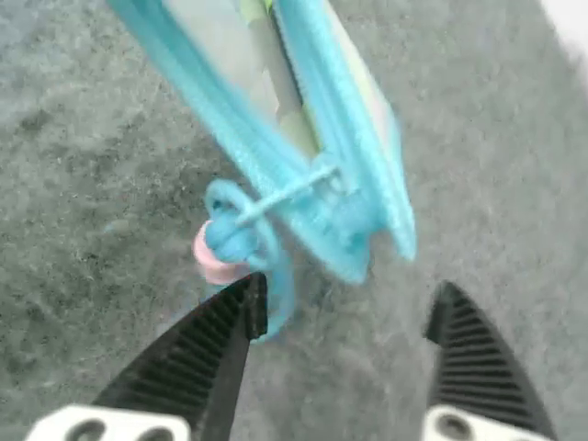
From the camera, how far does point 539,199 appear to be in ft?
1.05

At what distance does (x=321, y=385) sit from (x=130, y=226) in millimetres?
131

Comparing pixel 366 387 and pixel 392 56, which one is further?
pixel 392 56

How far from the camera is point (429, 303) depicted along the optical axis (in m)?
0.27

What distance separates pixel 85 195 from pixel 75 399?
0.307ft

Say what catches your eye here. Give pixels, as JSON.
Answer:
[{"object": "pouch", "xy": [312, 165]}, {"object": "pink bead", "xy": [217, 268]}]

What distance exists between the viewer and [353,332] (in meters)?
0.24

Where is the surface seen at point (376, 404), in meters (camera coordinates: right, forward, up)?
(0.042, 0.237, -0.105)

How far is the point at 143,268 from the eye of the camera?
0.20 metres

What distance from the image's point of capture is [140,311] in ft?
0.66

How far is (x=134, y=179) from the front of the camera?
0.21 m

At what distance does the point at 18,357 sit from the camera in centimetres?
18.0

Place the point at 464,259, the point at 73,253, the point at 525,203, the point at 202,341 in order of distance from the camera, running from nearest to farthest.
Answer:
the point at 202,341 < the point at 73,253 < the point at 464,259 < the point at 525,203

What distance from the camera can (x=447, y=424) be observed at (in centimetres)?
7.2

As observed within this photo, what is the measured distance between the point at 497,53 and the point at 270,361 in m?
0.29

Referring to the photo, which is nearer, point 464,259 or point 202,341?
point 202,341

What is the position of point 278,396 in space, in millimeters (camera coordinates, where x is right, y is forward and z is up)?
(-13, 218, -92)

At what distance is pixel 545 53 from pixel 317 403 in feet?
1.11
